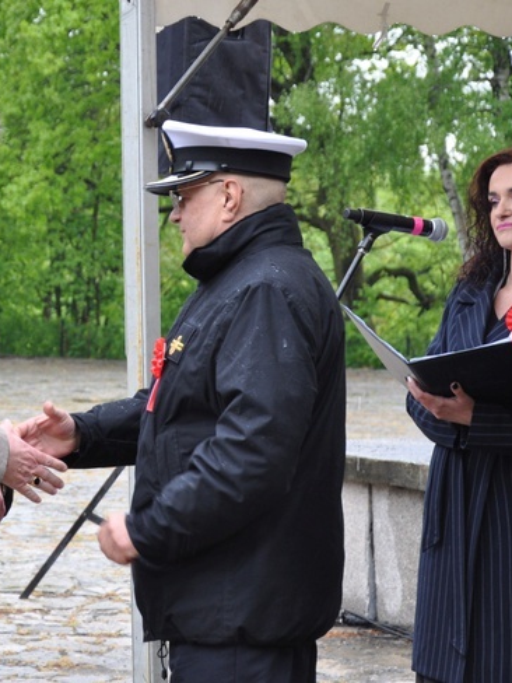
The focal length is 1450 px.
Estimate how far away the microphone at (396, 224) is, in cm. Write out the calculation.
Edge pixels: (345, 218), (448, 232)
Real size across the view ≈ 31.8 cm
Apparent size = sqrt((448 - 345)^2 + (232 - 218)^2) = 104 px
Depth = focal length * real size / apparent size = 1450 * 31.8 / 104 = 443.4 cm
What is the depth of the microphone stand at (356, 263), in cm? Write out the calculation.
Edge pixels: (385, 228), (337, 300)
Real size across the view ≈ 26.6 cm
Apparent size = sqrt((385 - 337)^2 + (300 - 228)^2) = 87 px
Depth = focal length * real size / apparent size = 1450 * 26.6 / 87 = 443.3 cm
